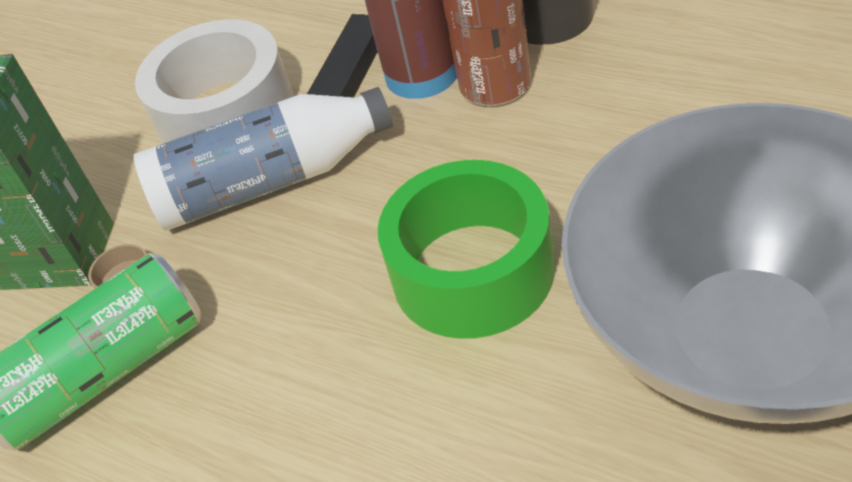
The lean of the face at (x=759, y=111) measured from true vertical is 9 degrees.
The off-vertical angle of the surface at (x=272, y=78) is 1 degree.
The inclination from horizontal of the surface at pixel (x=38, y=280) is 90 degrees.
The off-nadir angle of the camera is 42 degrees.
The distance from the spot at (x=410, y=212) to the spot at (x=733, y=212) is 19 centimeters.
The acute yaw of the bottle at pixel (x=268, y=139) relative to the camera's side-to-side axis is 19 degrees.
